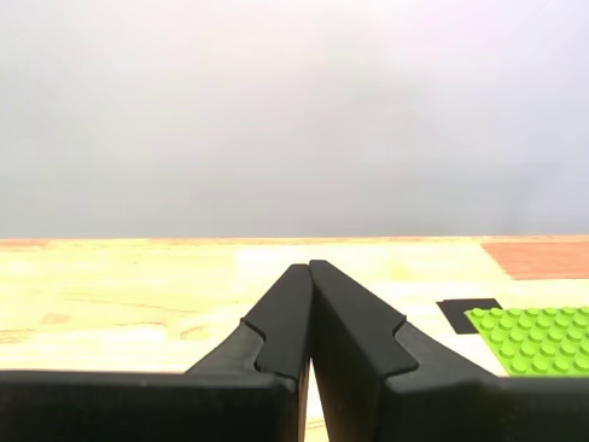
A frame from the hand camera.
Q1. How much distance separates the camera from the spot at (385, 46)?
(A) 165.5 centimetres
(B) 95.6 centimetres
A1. B

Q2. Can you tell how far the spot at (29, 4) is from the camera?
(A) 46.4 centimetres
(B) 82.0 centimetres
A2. B

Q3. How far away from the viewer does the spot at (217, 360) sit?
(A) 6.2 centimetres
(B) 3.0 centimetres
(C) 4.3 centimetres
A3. A

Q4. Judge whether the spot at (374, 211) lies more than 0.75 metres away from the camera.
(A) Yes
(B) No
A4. A

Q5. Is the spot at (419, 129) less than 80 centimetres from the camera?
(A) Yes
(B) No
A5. B

